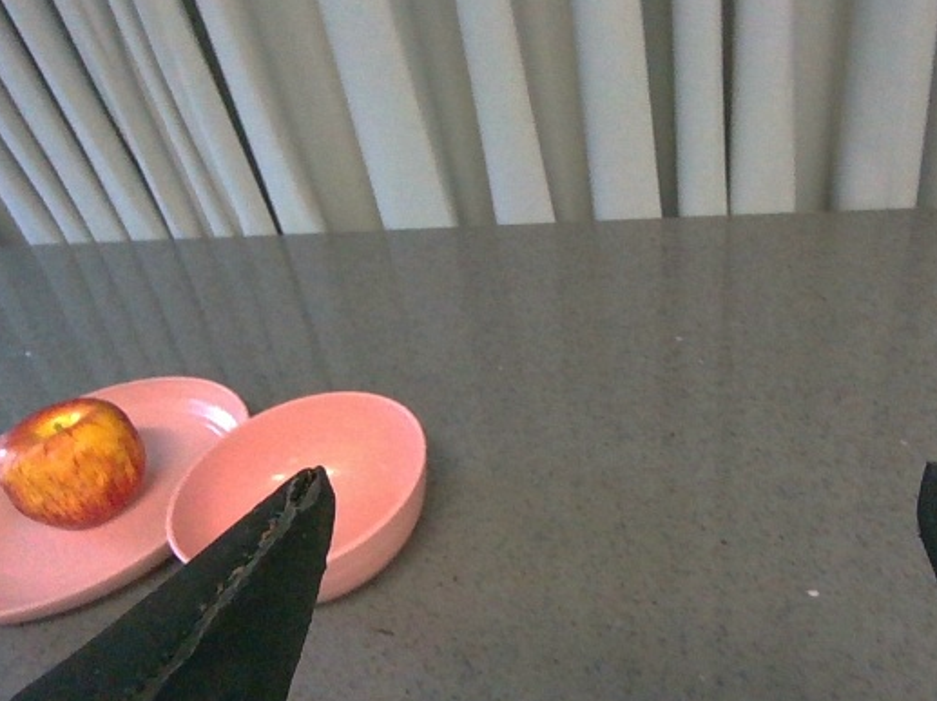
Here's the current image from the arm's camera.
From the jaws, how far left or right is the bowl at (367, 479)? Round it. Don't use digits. left eleven centimetres
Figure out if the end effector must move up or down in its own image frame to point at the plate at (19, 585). down
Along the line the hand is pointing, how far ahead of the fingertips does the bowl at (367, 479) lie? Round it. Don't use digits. twenty-four centimetres
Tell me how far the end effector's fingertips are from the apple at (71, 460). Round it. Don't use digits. forty centimetres
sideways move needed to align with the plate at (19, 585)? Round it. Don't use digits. left thirty centimetres
